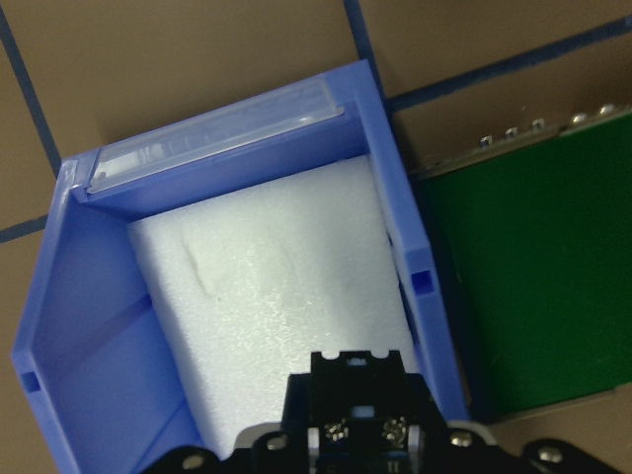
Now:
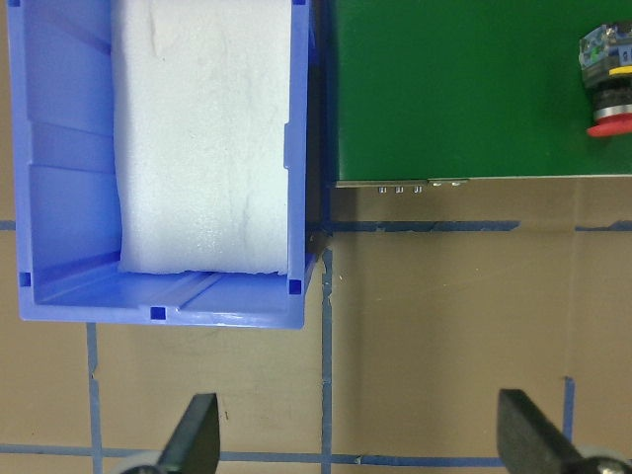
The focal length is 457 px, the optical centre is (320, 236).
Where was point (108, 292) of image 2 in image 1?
out of view
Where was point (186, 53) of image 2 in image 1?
[243, 283]
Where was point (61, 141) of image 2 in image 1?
out of view
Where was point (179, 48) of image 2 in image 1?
[233, 280]
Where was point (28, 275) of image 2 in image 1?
out of view
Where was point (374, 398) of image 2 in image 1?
out of view
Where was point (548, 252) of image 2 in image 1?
out of view
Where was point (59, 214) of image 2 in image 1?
out of view
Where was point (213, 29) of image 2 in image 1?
[269, 245]
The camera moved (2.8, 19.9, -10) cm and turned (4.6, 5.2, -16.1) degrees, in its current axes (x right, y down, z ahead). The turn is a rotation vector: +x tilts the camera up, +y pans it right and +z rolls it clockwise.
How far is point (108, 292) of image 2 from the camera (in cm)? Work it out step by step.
Same point in image 1: out of view, so can't triangulate
Depth by eye ~ 35.7 cm
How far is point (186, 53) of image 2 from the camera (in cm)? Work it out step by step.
Same point in image 1: (243, 283)
Lens distortion: small
Corrected for the turn = (243, 283) rotated by (-4.6, -5.2, 16.1) degrees = (183, 291)
Disparity in y = 291 - 53 = 238 px
Pixels from centre = 291 - 236 = 55 px
Depth = (focal length * move down - pixels from centre * move ahead) / disparity = (457 * 19.9 - 55 * (-10)) / 238 = (9094.3 - (-550)) / 238 = 9644.3 / 238 = 40.5 cm
